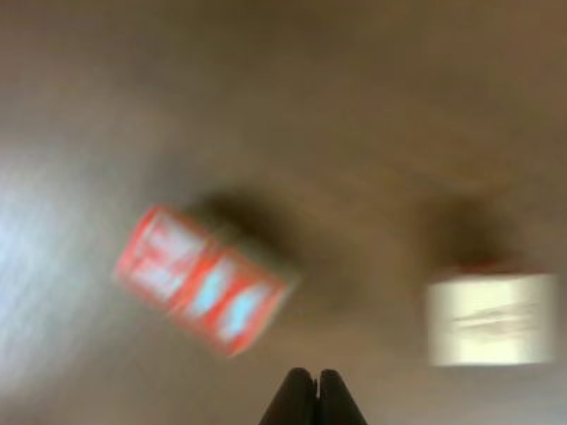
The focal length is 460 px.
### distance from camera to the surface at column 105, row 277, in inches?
~8.5 in

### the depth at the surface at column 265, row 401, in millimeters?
~201 mm

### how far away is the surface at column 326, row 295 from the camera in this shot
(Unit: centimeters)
~19.0 cm

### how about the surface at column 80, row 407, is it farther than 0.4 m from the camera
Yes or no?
no

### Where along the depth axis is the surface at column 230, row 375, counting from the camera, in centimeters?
~20.5 cm

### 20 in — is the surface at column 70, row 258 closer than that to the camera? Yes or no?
yes

